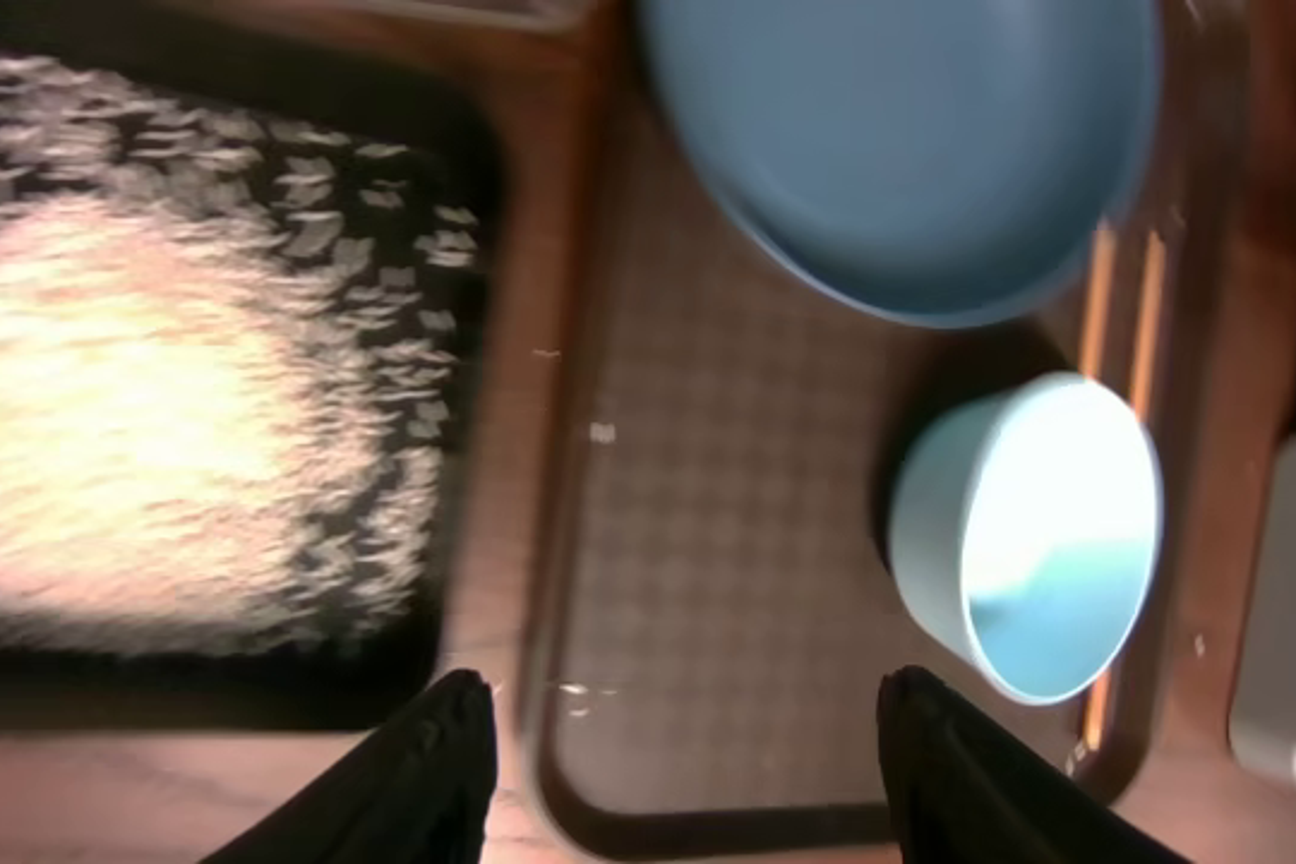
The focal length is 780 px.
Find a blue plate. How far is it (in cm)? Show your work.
Location: (918, 130)
Opposite edges: (697, 163), (1146, 163)
Size in pixels = 1146 − 697 = 449 px
Actual size ≈ 16.9 cm
Distance = focal length × actual size / size in pixels = 780 × 16.9 / 449 = 29.4 cm
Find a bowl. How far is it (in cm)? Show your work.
Location: (1028, 502)
Opposite edges: (940, 640), (1130, 410)
Size in pixels = √((1130 − 940)² + (640 − 410)²) = 298 px
Actual size ≈ 11.7 cm
Distance = focal length × actual size / size in pixels = 780 × 11.7 / 298 = 30.6 cm
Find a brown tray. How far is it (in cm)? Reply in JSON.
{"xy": [726, 627], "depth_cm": 29.9}
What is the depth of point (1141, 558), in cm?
31.6
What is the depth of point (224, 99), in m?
0.228
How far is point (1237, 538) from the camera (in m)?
0.398
